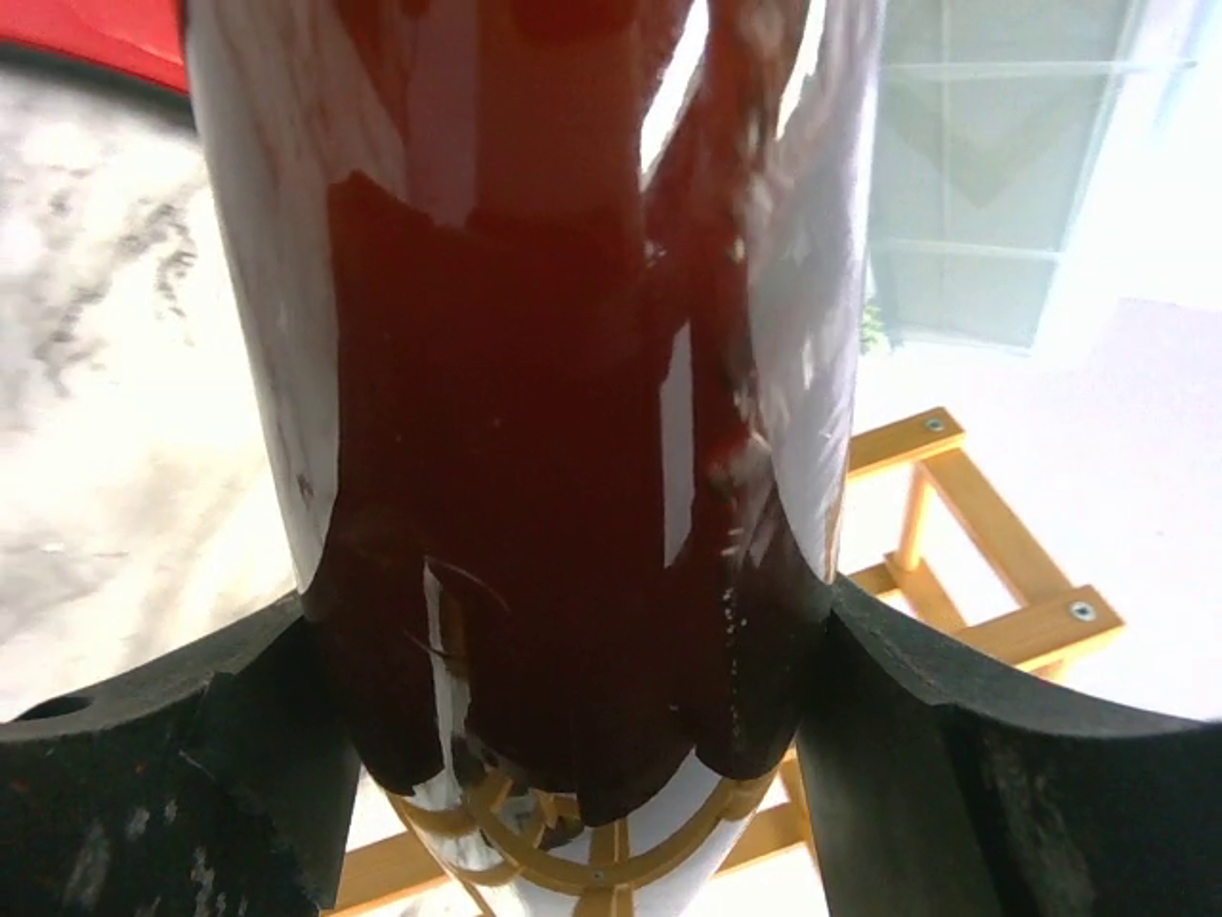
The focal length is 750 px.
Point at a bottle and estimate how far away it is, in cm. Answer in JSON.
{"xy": [545, 243], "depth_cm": 6.2}
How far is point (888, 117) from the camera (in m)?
0.25
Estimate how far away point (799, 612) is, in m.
0.10
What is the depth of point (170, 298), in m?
0.19
